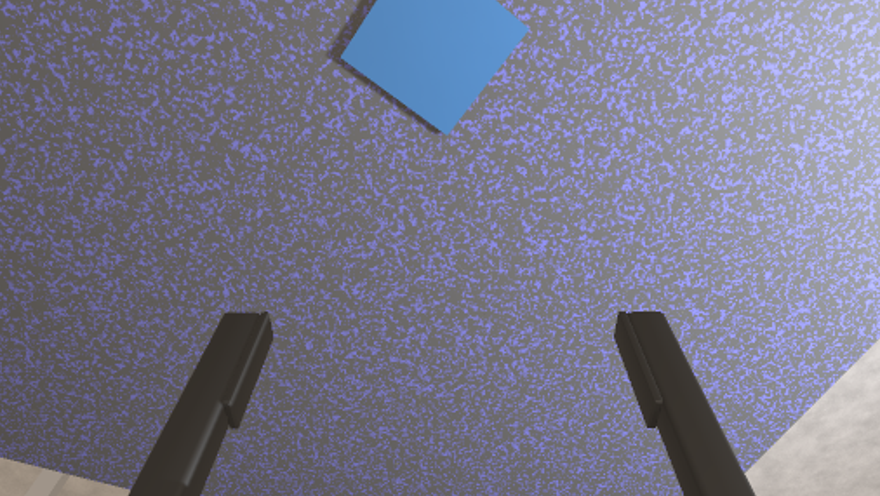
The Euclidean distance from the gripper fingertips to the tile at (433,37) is 29.4 centimeters.
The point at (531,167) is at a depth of 46.3 centimeters.
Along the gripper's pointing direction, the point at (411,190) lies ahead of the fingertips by 29.4 centimeters.
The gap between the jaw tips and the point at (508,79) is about 30.4 centimeters.
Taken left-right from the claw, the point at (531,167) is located 6.7 centimeters to the right.
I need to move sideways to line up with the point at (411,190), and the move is 2.9 centimeters to the left.
